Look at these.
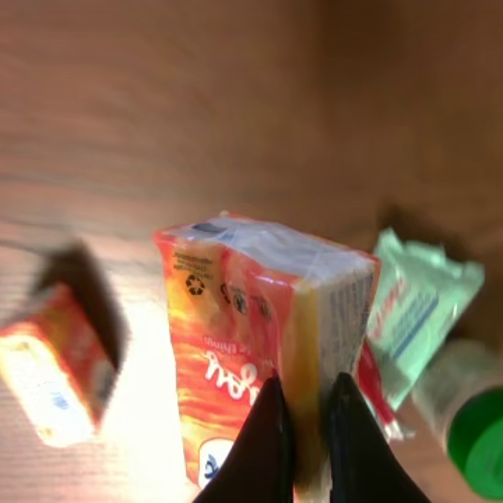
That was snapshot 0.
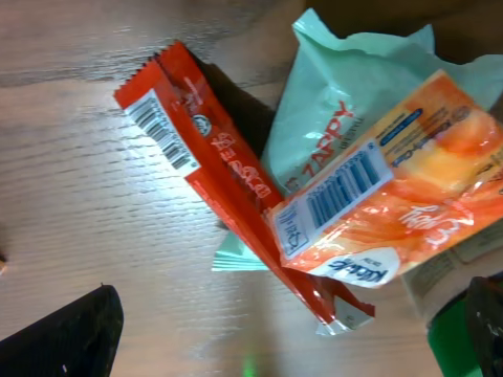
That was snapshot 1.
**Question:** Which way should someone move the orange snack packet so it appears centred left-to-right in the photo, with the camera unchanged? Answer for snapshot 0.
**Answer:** right

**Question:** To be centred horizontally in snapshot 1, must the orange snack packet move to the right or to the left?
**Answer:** left

